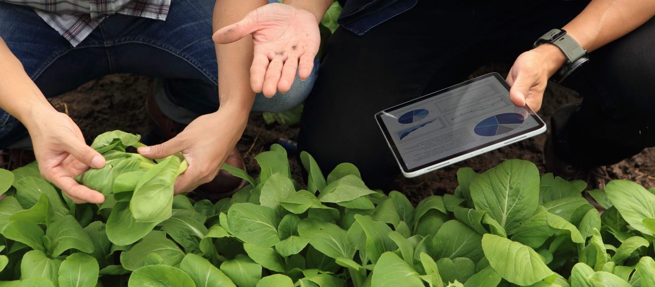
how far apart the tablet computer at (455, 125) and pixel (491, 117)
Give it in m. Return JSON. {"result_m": 0.06}
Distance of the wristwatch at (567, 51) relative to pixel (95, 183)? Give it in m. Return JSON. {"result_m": 0.70}
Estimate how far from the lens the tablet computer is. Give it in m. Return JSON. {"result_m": 1.23}
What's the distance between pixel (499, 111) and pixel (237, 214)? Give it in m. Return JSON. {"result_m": 0.41}
